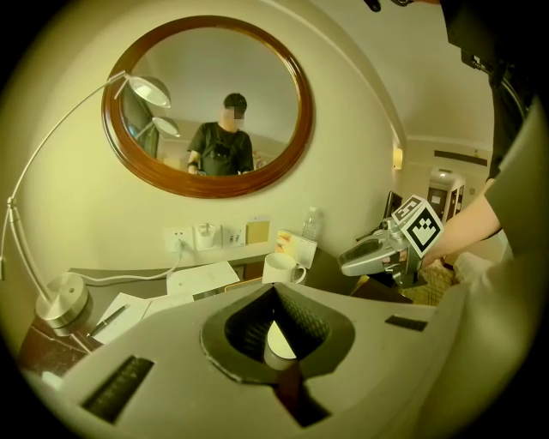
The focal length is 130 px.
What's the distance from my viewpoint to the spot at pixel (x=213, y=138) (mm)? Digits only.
352
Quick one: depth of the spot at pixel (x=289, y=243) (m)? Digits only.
0.526
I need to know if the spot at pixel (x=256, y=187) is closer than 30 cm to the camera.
no
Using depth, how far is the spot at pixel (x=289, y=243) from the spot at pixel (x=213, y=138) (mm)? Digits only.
472
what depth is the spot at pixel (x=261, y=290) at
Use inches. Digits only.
3.7
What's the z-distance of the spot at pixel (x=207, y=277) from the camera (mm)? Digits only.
362
